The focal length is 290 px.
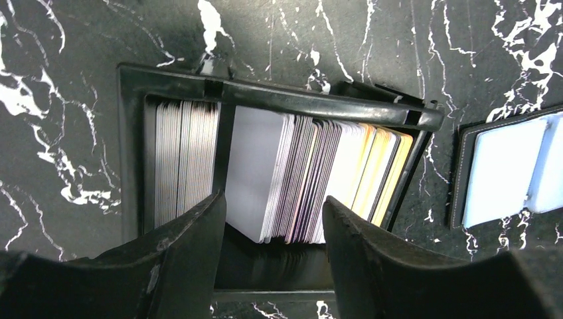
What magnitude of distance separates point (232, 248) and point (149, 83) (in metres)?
0.117

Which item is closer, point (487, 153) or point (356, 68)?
point (356, 68)

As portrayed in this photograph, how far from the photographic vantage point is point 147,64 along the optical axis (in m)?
0.172

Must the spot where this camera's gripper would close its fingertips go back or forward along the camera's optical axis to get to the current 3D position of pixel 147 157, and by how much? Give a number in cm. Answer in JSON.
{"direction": "back", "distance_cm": 2.6}

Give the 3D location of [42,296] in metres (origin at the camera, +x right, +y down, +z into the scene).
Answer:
(-0.032, 0.018, 0.039)

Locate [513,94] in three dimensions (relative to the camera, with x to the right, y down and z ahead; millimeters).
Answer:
(188, -54, 225)

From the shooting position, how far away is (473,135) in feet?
0.754

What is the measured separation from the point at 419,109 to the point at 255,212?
10.6 cm

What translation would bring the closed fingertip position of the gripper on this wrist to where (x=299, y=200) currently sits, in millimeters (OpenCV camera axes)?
(16, 6, 28)

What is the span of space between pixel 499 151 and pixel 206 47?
0.244 metres

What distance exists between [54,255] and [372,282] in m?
0.247

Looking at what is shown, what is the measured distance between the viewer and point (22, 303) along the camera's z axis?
36 millimetres

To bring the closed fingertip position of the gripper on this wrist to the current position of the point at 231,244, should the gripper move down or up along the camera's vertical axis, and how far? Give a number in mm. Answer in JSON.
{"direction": "down", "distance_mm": 36}

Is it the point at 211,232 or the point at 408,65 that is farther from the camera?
the point at 408,65

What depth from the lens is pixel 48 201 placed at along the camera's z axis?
0.198 meters

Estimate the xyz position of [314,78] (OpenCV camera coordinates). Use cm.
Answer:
(2.6, -5.6, 19.3)

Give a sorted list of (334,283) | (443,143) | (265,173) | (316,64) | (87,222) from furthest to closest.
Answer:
(443,143) → (87,222) → (316,64) → (265,173) → (334,283)

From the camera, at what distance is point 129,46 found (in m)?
0.167

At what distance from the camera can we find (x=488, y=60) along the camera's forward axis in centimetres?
20.9

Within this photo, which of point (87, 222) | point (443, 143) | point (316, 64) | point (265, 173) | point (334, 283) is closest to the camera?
point (334, 283)

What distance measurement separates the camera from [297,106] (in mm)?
118

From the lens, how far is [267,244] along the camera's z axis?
0.621 ft

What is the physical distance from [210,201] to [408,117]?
97 mm

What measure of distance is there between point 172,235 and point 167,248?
0.50 inches

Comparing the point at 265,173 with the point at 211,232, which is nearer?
the point at 211,232

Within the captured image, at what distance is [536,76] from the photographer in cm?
22.2

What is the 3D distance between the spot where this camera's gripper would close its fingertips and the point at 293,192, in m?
0.027
